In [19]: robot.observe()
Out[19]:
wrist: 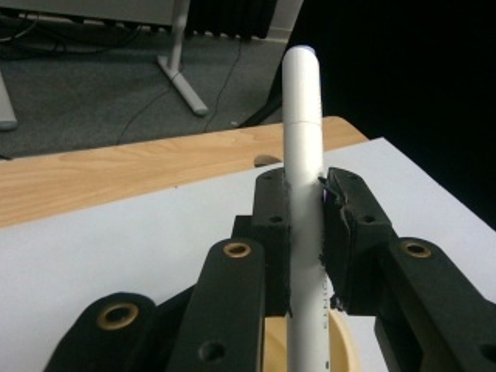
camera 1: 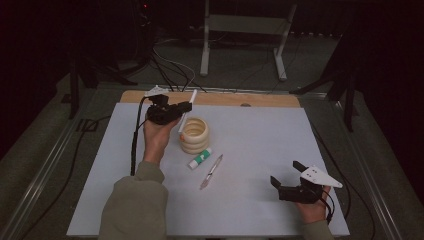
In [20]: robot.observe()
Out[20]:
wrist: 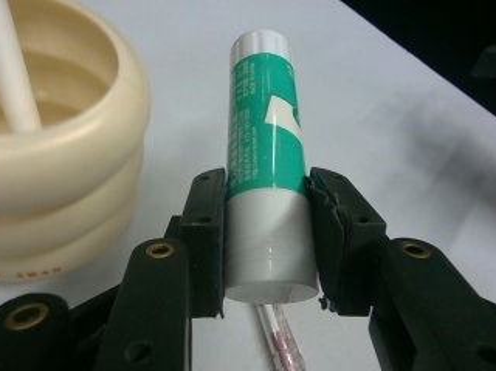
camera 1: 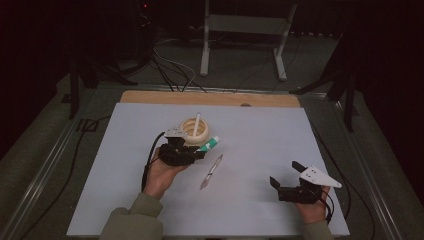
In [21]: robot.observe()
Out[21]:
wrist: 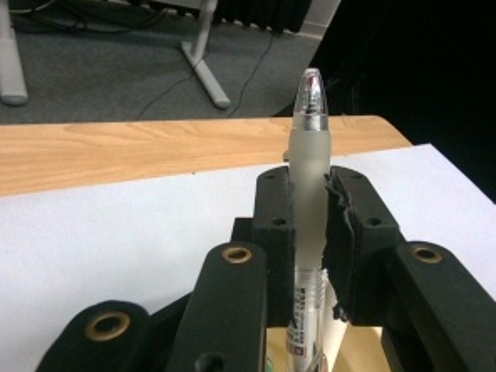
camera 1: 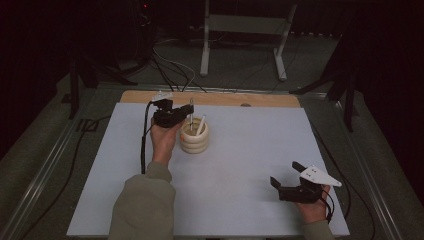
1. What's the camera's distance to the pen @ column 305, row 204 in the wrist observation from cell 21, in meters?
0.10 metres.
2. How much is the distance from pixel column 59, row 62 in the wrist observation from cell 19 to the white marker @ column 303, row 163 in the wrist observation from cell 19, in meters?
1.78 metres.
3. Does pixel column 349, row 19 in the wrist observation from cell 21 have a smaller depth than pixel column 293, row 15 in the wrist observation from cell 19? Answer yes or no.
Yes.
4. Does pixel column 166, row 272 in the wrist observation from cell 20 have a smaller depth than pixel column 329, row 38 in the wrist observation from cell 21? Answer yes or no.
Yes.
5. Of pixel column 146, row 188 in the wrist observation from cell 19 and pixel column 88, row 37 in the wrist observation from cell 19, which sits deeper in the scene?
Pixel column 88, row 37 in the wrist observation from cell 19.
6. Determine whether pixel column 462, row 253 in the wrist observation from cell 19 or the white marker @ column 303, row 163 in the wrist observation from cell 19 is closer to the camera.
The white marker @ column 303, row 163 in the wrist observation from cell 19.
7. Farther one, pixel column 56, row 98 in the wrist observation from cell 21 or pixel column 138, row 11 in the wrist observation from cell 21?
Pixel column 138, row 11 in the wrist observation from cell 21.
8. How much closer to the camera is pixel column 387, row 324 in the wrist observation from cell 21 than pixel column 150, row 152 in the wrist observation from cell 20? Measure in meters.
0.15 metres.
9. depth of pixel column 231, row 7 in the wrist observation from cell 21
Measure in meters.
2.19 metres.
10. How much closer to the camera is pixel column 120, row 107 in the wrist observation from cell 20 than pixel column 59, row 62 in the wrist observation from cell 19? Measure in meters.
1.45 metres.
